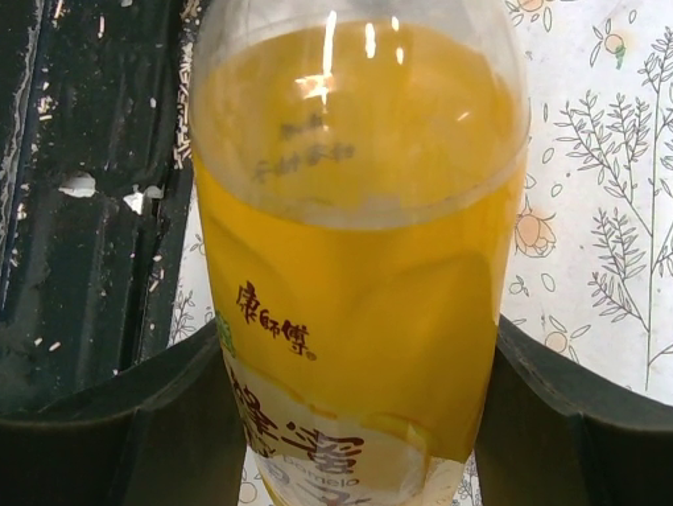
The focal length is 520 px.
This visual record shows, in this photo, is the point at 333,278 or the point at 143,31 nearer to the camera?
the point at 333,278

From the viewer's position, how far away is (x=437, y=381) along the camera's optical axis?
0.089 metres

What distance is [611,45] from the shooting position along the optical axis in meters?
0.215

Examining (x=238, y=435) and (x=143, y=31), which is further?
(x=143, y=31)

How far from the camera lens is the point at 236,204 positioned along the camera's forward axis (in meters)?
0.072

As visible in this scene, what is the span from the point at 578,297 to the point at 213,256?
180mm

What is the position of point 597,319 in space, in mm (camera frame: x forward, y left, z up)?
(212, -110, -28)

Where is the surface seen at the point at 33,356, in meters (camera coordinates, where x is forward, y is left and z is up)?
(0.249, 0.140, -0.048)

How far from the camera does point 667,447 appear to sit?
1.78 inches

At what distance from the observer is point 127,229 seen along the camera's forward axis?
0.247 m

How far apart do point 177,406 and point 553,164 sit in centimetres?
19.0

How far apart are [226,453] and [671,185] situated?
20.6cm

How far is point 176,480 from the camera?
8.1 cm

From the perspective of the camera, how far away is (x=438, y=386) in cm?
9.0

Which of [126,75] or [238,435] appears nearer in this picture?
[238,435]

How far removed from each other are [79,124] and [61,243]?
5.7 centimetres

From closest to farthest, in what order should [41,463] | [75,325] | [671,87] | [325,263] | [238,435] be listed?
[41,463] → [325,263] → [238,435] → [671,87] → [75,325]

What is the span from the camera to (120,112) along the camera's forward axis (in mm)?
250

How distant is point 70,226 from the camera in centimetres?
25.0

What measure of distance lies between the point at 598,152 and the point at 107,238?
225 mm

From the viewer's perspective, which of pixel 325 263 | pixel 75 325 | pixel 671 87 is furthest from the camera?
pixel 75 325

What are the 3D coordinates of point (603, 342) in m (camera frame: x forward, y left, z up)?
(0.211, -0.113, -0.038)

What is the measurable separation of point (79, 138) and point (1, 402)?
0.420 feet
